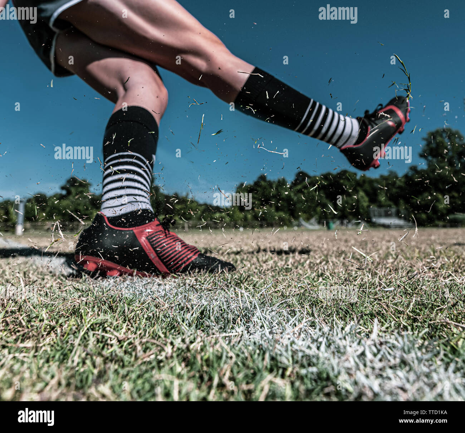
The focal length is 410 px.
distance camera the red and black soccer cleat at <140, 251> The depth is 70.1 centimeters.
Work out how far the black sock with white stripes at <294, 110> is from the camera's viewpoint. 76.1 centimeters, roughly.
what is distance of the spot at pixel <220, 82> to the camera Approximately 74.9 centimeters.
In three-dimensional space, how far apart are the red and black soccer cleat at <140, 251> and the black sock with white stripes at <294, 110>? It's about 38.1 centimeters.
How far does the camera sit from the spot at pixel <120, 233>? Somewhere near 69.8 centimeters.
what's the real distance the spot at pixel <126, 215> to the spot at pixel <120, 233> I get 3.6 centimeters.
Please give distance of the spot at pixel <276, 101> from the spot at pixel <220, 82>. About 10.8 centimeters apart.
